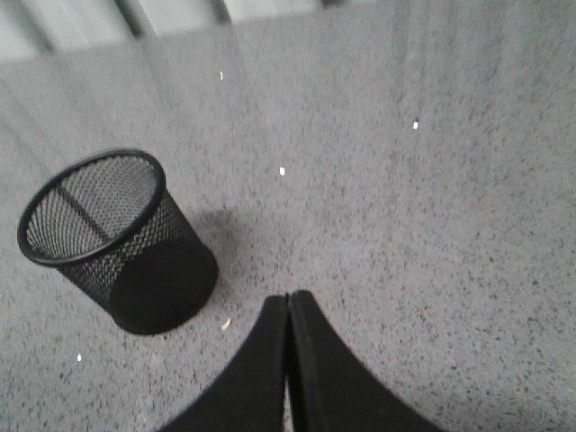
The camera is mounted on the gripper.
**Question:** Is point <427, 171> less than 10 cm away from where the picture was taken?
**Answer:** No.

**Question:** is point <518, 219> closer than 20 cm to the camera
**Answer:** No.

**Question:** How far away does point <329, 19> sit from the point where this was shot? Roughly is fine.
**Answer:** 54 cm.

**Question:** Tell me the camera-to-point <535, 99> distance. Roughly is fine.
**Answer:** 36 cm.

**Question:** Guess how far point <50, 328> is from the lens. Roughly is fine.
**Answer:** 32 cm.

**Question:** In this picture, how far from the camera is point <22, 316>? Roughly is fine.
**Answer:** 34 cm.

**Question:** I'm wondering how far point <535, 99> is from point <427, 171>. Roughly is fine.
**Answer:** 12 cm.

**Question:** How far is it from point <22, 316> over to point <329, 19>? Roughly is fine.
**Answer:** 45 cm.

